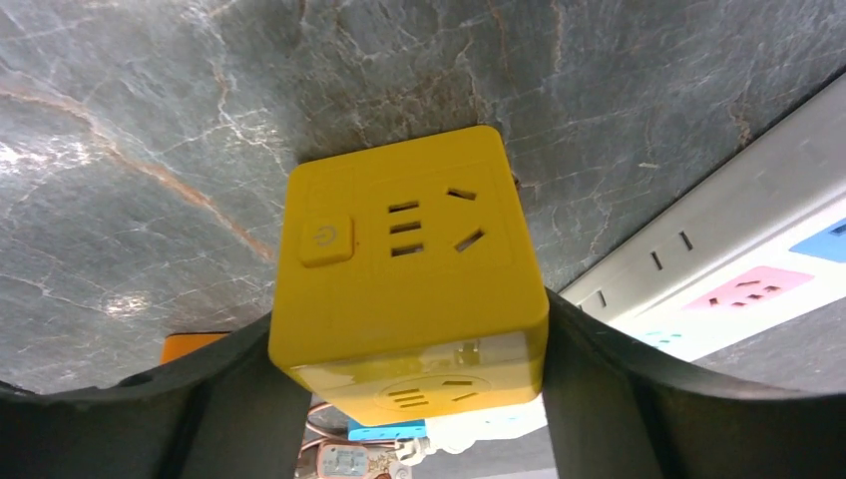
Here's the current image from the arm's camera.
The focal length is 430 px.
Suppose the yellow cube adapter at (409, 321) slid a tiny bit left within the picture. Would its on-screen distance from the white power strip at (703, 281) grow?
Yes

If someone wants to set a spoon beside the white power strip on the same side as the gripper, which side, right or left, in the camera's view should they use?
Left

